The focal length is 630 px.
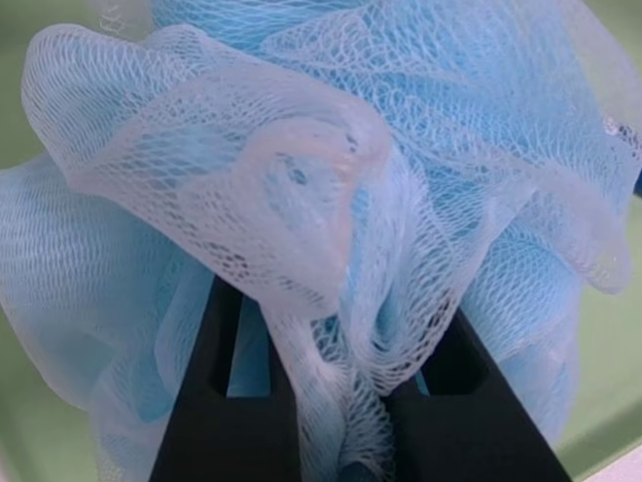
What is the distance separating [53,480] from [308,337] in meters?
0.150

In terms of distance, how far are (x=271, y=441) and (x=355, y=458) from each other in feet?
0.071

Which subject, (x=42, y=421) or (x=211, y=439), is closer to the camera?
(x=211, y=439)

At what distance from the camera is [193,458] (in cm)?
9.2

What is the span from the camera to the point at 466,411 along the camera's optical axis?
0.103 metres

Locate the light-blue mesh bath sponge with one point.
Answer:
(325, 96)

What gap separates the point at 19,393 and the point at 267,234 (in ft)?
0.484

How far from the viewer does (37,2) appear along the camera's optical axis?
21.0cm

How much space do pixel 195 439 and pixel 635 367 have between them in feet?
0.715

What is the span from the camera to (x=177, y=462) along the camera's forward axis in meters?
0.091

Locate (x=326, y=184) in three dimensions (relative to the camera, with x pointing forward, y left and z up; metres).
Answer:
(0.107, -0.001, 0.010)

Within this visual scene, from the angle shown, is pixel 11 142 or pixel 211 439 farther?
pixel 11 142

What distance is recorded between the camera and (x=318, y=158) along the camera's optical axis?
10.6cm

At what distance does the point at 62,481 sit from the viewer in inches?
8.22

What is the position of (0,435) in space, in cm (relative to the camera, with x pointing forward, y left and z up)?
(20.4, 10.9, -6.6)

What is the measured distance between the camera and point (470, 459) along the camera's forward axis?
9.5 centimetres

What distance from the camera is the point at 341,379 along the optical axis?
0.353 ft
